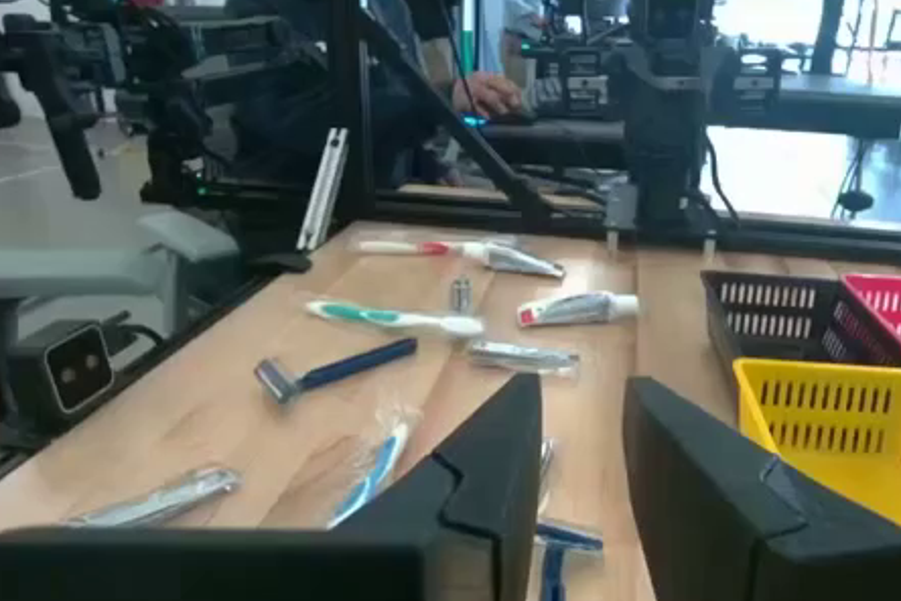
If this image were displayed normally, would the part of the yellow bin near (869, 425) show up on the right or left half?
right

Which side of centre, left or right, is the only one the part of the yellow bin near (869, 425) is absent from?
left

